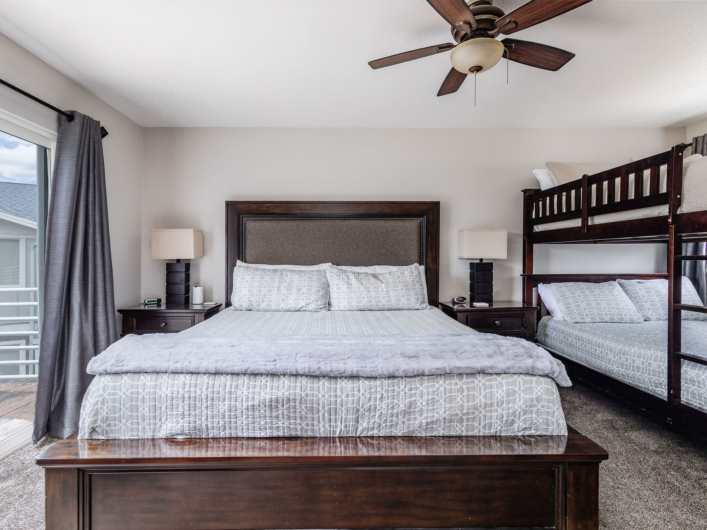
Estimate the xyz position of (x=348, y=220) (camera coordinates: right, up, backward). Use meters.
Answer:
(-0.04, 0.42, -3.55)

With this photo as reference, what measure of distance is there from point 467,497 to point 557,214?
2.48 meters

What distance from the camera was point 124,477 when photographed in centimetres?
134

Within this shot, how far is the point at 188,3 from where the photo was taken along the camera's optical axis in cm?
185

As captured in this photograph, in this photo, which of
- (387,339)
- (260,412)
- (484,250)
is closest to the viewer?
(260,412)

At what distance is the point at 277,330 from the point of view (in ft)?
7.32

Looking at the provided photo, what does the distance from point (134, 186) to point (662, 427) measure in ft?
14.8

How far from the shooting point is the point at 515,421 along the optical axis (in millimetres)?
1449

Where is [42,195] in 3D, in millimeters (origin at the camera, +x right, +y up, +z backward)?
(-2060, 462, -2525)

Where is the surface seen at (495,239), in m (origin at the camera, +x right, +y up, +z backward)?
(1.29, 0.23, -3.39)

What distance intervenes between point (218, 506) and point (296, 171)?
289 centimetres

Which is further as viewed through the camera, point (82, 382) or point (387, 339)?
point (82, 382)

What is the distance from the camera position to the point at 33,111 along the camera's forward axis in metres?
2.32

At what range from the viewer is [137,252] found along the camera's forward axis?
3.53m

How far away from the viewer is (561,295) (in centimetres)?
327

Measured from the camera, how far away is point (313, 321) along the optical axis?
258 centimetres

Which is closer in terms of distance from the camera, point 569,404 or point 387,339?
point 387,339

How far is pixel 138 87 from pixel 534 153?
3.46 meters

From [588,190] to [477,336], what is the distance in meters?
1.68

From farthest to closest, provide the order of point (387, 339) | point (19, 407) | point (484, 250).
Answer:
point (484, 250) > point (19, 407) > point (387, 339)

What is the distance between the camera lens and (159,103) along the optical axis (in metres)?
3.06

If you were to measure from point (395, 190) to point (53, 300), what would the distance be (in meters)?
2.77

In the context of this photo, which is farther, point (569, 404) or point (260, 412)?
point (569, 404)
